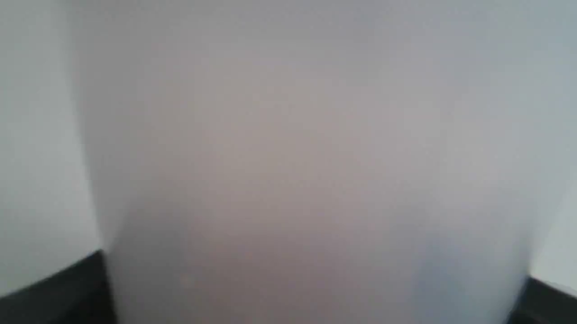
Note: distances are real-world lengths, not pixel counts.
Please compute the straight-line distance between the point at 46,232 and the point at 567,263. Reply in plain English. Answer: The point at 46,232 and the point at 567,263 are 26.6 cm apart.
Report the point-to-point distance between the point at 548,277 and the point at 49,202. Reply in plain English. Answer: The point at 548,277 and the point at 49,202 are 26.1 cm apart.
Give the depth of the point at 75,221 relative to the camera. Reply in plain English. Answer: The distance from the camera to the point at 75,221 is 21.0 cm.
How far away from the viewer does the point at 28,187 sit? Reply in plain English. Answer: From the look of it, the point at 28,187 is 22.6 cm from the camera.
